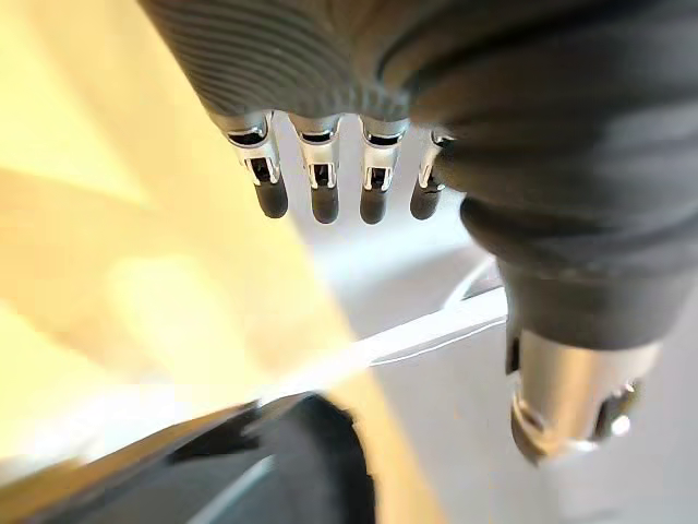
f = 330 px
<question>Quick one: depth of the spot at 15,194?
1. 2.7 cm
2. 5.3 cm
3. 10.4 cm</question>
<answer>3</answer>
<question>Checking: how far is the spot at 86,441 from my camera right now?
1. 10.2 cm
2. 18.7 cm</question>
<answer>1</answer>
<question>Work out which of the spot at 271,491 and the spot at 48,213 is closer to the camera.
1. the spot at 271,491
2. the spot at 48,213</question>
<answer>2</answer>
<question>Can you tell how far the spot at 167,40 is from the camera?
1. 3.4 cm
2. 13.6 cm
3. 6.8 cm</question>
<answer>3</answer>
